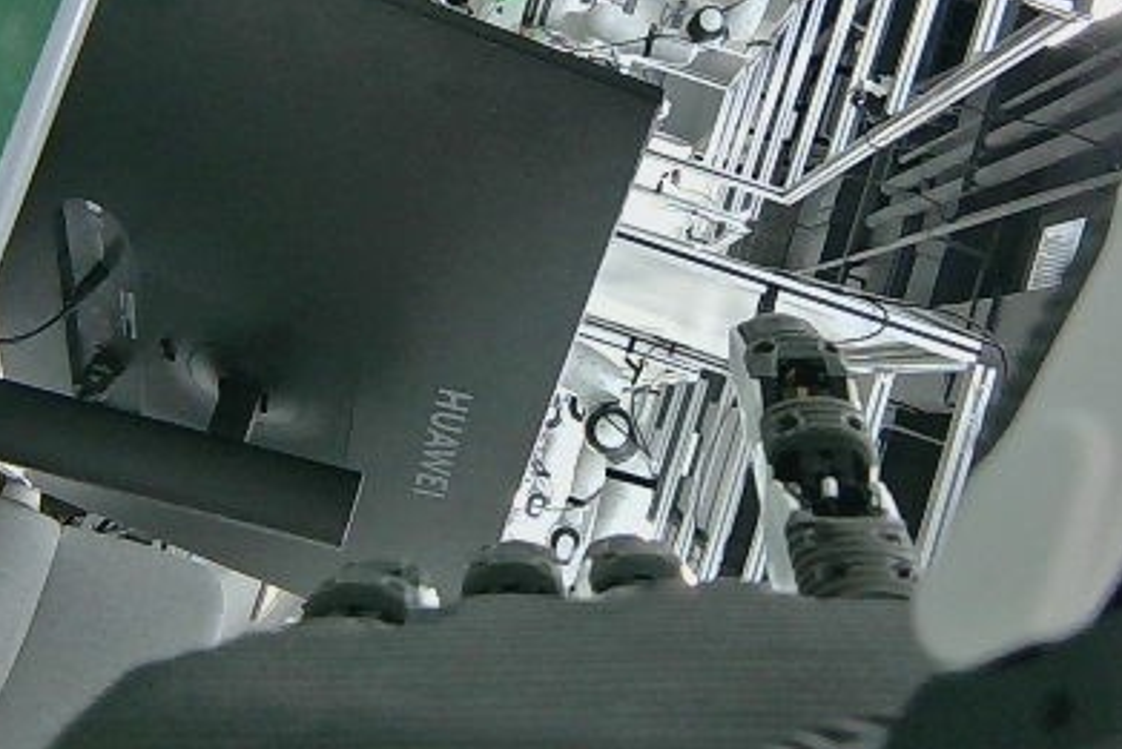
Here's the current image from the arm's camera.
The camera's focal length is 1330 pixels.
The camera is 9.9 cm above the table.
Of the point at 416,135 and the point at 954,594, the point at 954,594 is higher.
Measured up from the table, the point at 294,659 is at 9.3 cm.
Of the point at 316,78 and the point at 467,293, the point at 316,78 is lower.
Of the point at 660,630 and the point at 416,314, the point at 660,630 is higher.
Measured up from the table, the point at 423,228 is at 5.9 cm.
